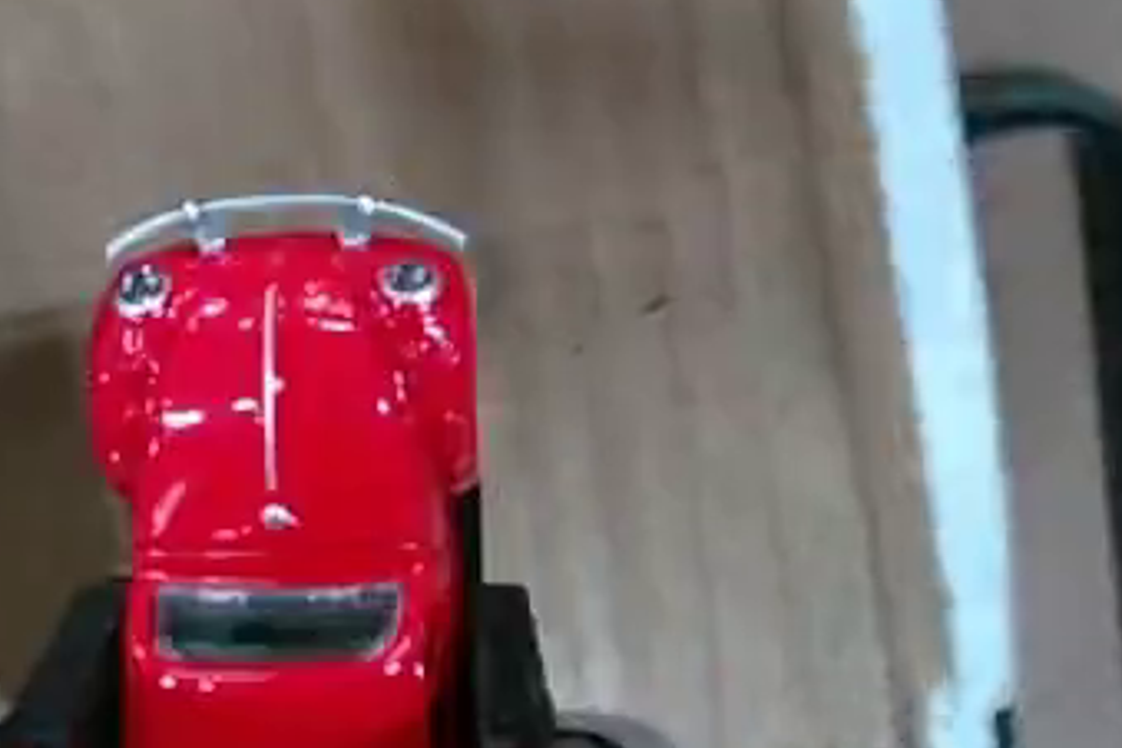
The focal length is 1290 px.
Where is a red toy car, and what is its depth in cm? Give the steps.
Location: (279, 369)
Opposite edges: (130, 600), (461, 600)
Apparent size = 461 - 130 = 331 px
Actual size ≈ 3.3 cm
Depth = focal length * actual size / apparent size = 1290 * 3.3 / 331 = 12.9 cm
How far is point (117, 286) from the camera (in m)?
0.147
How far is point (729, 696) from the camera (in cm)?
24.8
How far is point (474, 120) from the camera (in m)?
0.221
